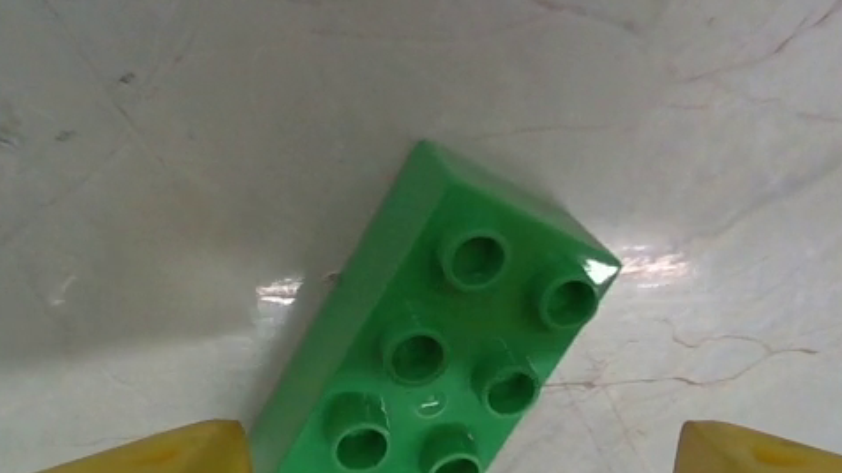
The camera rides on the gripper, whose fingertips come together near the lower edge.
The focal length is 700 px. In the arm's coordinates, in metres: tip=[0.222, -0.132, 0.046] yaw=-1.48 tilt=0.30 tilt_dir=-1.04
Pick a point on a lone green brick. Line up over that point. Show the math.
Lone green brick: at (433, 362)
Where the gripper would land: (443, 411)
Error right in the image ≈ -0.001 m
Error up in the image ≈ 0.010 m
Image right, in the arm's axes = (cos(yaw), sin(yaw)) = (cos(-1.48), sin(-1.48)) = (0.091, -0.996)
Image up, in the arm's axes = (-sin(yaw), cos(yaw)) = (0.996, 0.091)
Move = error right × image right + error up × image up = -0.001 × (0.091, -0.996) + 0.010 × (0.996, 0.091) = (0.010, 0.002) m
Target = tip + move = (0.222, -0.132) + (0.010, 0.002) = (0.232, -0.130) m
Distance to move = √(0.010² + 0.002²) = 0.010 m
Lined up before moving (within 0.02 m)? 0.010 < 0.02, so yes
